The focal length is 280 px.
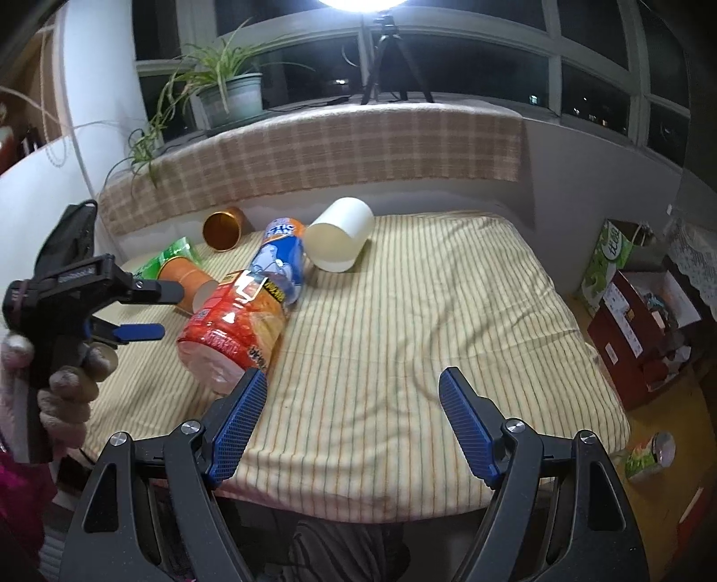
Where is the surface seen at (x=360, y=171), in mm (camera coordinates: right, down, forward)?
(11, -209, 422)

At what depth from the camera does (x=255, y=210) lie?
0.47 meters

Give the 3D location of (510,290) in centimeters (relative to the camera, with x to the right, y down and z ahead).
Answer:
(18.7, -0.8, 29.0)

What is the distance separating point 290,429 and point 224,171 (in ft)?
1.43

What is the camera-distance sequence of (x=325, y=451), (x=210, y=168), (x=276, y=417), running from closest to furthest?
(x=325, y=451)
(x=276, y=417)
(x=210, y=168)

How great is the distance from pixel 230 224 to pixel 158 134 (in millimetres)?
248

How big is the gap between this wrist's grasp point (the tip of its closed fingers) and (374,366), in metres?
0.12

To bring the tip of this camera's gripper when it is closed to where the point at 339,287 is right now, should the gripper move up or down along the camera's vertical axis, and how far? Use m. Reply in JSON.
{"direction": "up", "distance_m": 0.049}

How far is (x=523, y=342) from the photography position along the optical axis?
23.4 centimetres

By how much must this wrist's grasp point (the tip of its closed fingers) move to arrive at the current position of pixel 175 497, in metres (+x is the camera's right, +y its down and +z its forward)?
(-0.044, 0.011, -0.087)

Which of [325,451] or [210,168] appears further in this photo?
[210,168]

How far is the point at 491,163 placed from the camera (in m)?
0.39

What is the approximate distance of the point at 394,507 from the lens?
15.6cm

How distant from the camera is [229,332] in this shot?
203 mm

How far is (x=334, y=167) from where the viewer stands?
419 mm

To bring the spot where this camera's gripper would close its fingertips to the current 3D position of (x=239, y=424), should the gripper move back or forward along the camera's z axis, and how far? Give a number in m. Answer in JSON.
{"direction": "back", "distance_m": 0.048}

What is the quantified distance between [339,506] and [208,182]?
52.6 cm

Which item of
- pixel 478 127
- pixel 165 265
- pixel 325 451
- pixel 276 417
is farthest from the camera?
pixel 478 127

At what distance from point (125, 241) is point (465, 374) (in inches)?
30.18

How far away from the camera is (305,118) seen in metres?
0.37

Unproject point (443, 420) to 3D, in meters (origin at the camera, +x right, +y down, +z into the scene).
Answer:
(0.072, 0.098, 0.196)

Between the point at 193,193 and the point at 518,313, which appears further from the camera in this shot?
the point at 193,193

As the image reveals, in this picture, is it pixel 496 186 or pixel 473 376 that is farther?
pixel 496 186

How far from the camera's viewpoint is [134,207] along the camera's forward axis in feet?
1.47

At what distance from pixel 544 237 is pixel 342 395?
0.55m

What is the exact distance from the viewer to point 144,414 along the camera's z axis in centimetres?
21.6

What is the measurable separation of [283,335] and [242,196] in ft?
1.02
